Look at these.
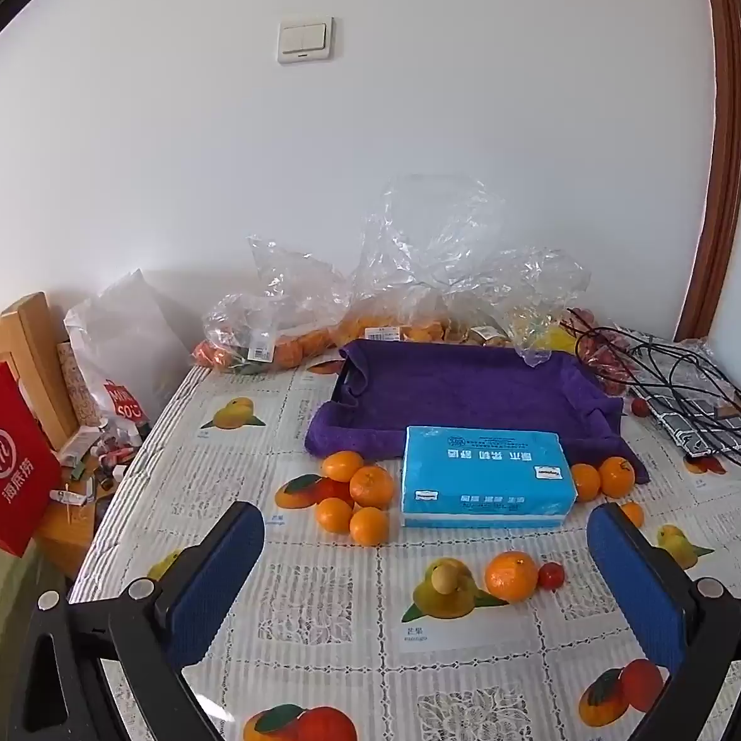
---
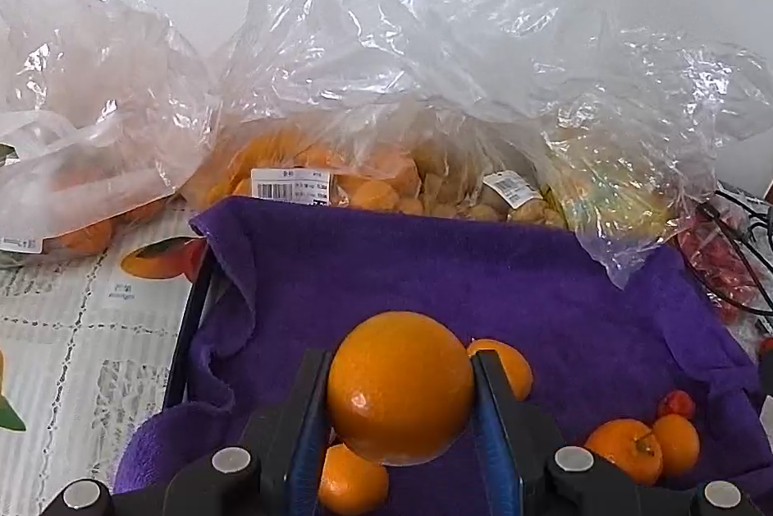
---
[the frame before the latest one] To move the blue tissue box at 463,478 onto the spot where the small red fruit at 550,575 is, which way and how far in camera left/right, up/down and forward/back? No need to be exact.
Right 7 centimetres / down 8 centimetres / back 3 centimetres
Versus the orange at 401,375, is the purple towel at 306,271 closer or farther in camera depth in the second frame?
Farther
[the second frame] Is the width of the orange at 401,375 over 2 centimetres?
Yes
